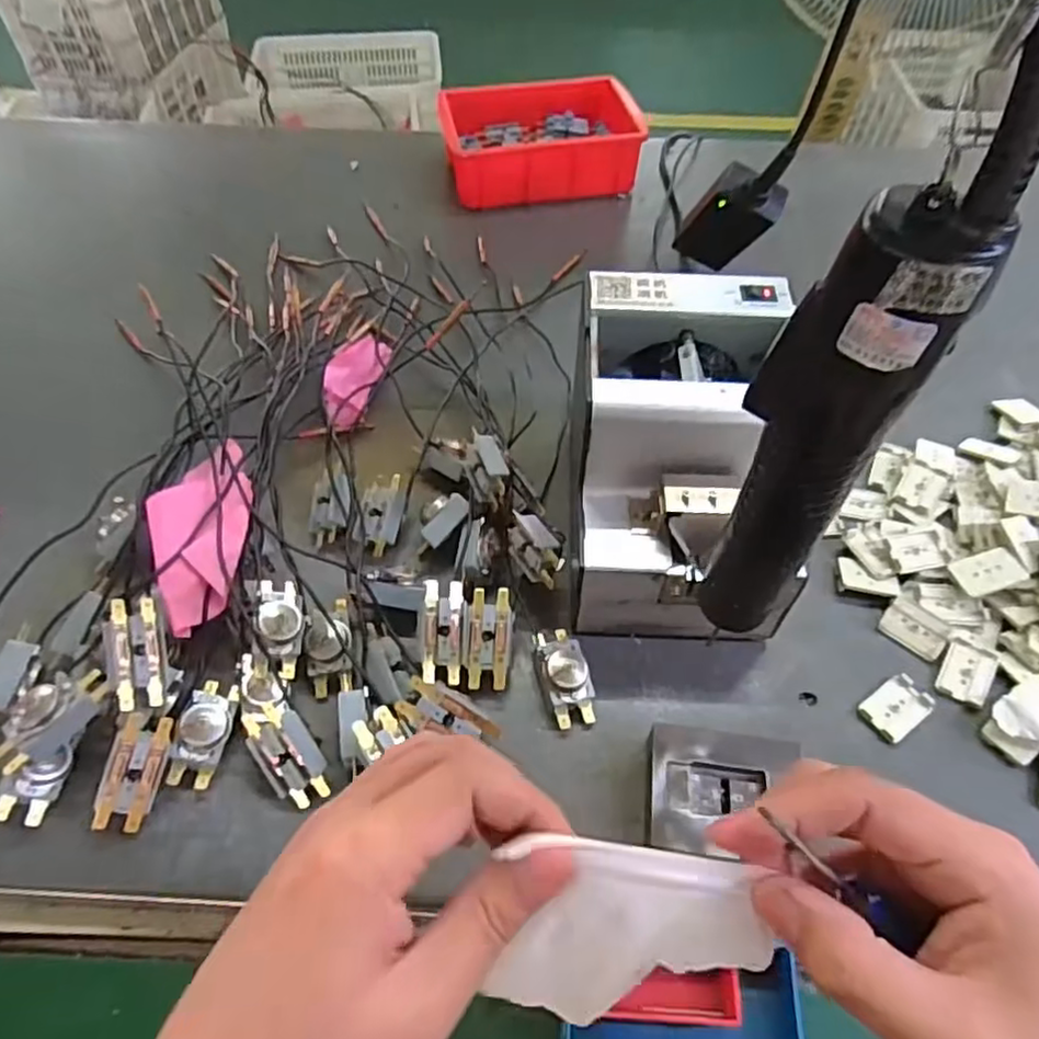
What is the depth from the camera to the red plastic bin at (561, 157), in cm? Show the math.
Edge pixels: (443, 148), (648, 131)
Actual size parallel to the image plane ≈ 21.9 cm
Size in pixels = √((648 − 443)² + (148 − 131)²) = 206 px
Focal length ≈ 700 px
Depth = focal length × actual size ÷ size in pixels = 700 × 21.9 ÷ 206 = 74.4 cm
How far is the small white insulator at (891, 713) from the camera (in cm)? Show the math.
Edge pixels: (928, 693), (882, 740)
Actual size parallel to the image plane ≈ 3.9 cm
Size in pixels = √((928 − 882)² + (740 − 693)²) = 66 px
Depth = focal length × actual size ÷ size in pixels = 700 × 3.9 ÷ 66 = 41.4 cm
